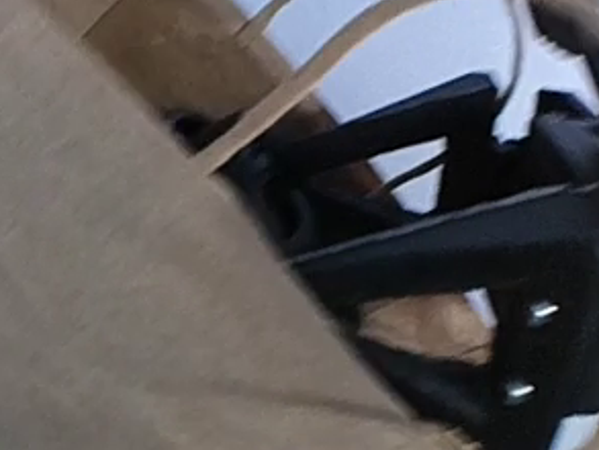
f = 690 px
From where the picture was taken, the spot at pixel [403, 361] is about 15.6 centimeters away.
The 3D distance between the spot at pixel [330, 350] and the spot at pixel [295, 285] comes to 1.7 centimeters.
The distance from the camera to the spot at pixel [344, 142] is 20.9 centimeters.
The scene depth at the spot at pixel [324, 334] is 14.2 centimeters.
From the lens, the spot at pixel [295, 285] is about 13.8 centimeters away.
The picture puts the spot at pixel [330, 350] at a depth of 14.4 centimeters.
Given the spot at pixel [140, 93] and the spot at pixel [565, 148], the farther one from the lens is the spot at pixel [140, 93].
